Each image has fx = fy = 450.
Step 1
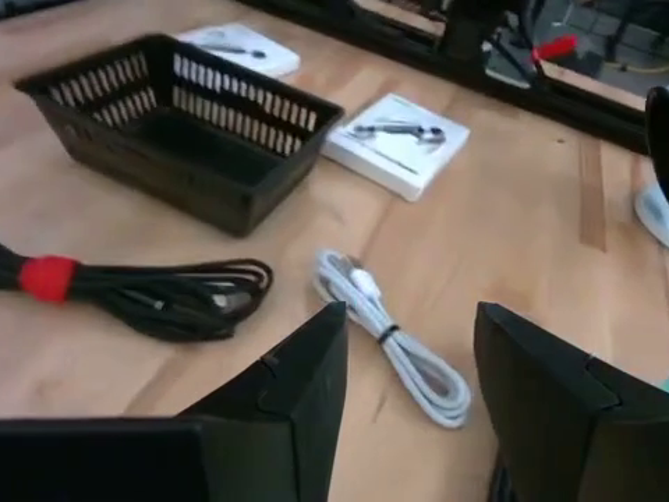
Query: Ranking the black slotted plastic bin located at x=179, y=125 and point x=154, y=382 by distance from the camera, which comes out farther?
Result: Looks like the black slotted plastic bin located at x=179, y=125.
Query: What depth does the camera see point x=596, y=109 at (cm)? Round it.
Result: Roughly 48 centimetres from the viewpoint.
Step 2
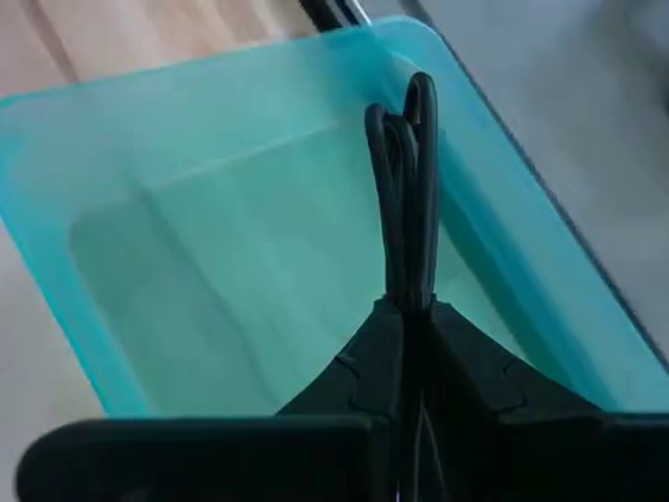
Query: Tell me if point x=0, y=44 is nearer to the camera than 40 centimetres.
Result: yep
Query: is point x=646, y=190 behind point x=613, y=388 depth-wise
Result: yep
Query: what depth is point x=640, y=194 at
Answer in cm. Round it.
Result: About 176 centimetres.
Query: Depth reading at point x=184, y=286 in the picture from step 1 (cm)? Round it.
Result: About 23 centimetres.
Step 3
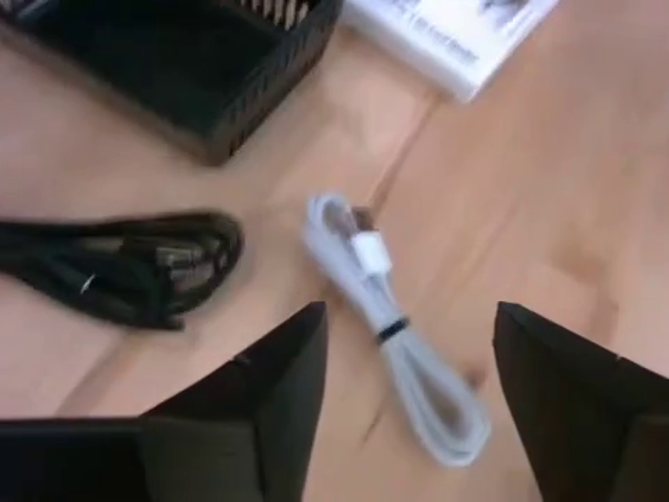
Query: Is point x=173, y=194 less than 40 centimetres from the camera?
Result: yep
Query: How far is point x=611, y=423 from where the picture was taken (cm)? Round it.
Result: Its depth is about 6 centimetres.
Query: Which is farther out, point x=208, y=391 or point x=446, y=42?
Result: That would be point x=446, y=42.
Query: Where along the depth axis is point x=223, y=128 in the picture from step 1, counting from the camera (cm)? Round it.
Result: 35 centimetres from the camera.
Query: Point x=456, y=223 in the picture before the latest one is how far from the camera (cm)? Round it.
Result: It's about 24 centimetres away.
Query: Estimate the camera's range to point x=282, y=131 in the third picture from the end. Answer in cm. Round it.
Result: Approximately 32 centimetres.
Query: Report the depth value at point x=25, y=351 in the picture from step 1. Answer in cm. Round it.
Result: Estimated at 21 centimetres.
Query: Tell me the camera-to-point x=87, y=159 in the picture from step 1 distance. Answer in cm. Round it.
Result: Maybe 30 centimetres.
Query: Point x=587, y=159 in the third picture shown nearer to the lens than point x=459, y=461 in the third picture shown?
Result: nope
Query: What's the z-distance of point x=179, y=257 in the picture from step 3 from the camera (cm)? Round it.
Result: 18 centimetres or so.
